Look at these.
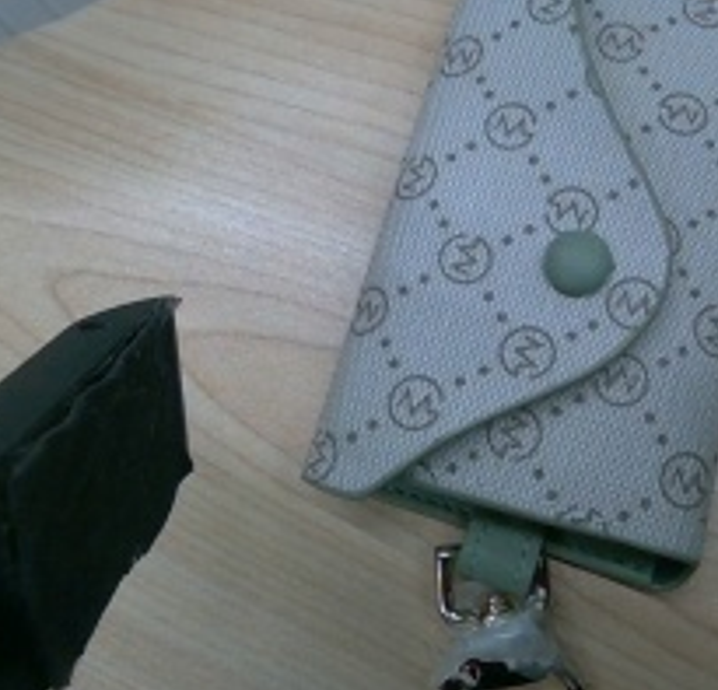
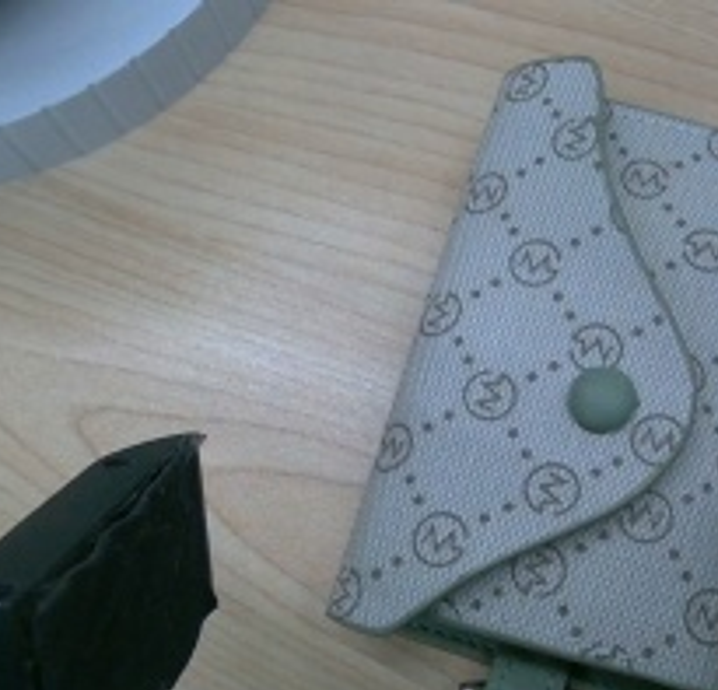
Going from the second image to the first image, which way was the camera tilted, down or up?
Down

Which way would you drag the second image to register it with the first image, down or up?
Up

